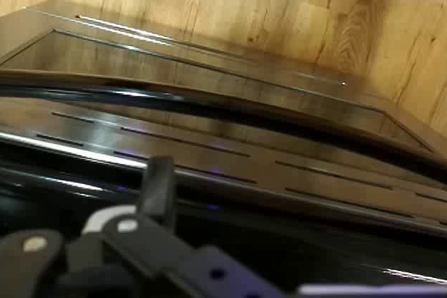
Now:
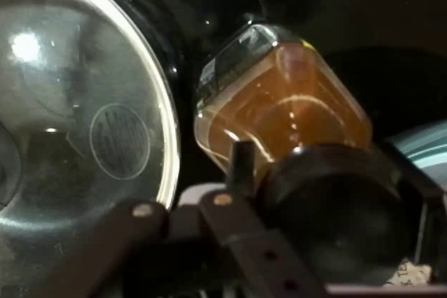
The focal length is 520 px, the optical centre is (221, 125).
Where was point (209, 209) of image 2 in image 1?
on the gripper
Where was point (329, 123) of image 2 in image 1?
out of view
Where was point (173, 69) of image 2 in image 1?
out of view
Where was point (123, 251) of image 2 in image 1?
on the gripper
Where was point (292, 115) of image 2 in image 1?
out of view
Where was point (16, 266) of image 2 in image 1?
out of view
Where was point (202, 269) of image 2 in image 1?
on the gripper
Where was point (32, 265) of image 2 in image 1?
out of view
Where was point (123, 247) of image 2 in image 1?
on the gripper
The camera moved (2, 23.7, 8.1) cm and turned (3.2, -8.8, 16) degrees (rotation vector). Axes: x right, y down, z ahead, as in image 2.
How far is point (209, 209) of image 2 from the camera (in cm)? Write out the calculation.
Match in image 1: it moves with the camera, so can't triangulate
Depth by eye ≈ 12.1 cm
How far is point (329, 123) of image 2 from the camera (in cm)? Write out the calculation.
Match in image 1: out of view, so can't triangulate
Depth by eye ≈ 17.5 cm
